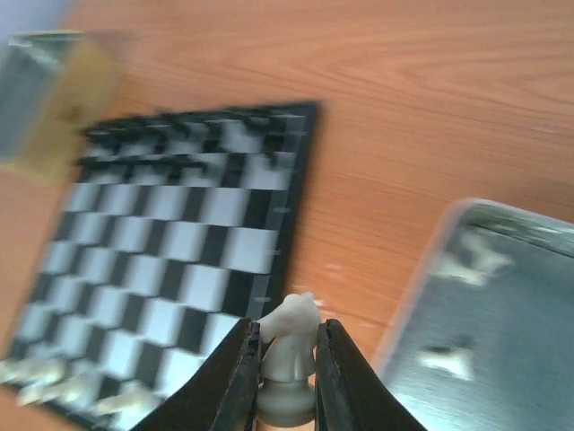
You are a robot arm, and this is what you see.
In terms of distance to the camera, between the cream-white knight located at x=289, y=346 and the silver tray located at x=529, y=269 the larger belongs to the silver tray.
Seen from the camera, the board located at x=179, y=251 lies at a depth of 28.6 centimeters.
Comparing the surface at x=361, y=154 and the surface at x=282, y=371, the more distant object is the surface at x=361, y=154.
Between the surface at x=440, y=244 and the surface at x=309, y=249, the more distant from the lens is the surface at x=309, y=249.
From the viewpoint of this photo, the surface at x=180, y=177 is 31.3 centimeters away.
